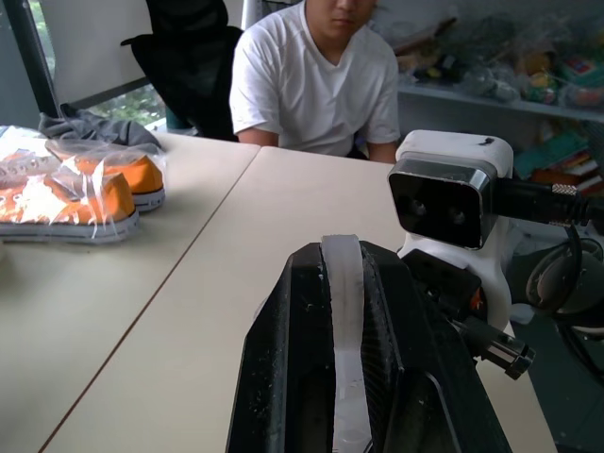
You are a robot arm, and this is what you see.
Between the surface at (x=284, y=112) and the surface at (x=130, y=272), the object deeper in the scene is the surface at (x=284, y=112).
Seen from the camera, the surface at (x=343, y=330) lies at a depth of 86 millimeters.
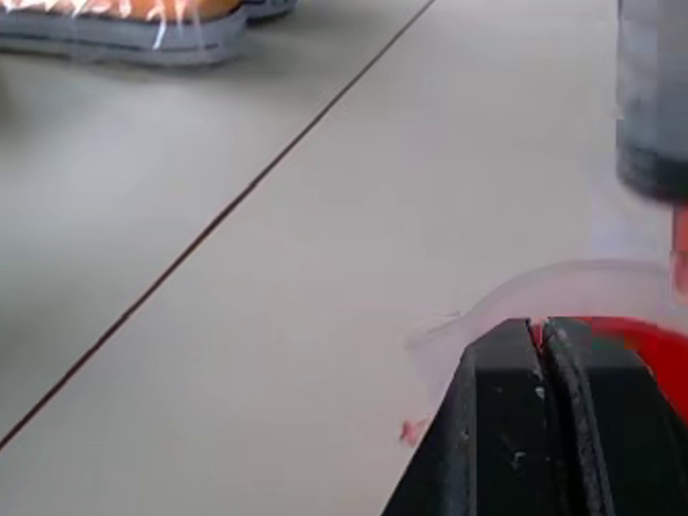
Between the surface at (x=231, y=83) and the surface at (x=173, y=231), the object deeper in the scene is the surface at (x=231, y=83).
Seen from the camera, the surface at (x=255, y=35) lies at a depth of 533 millimeters.
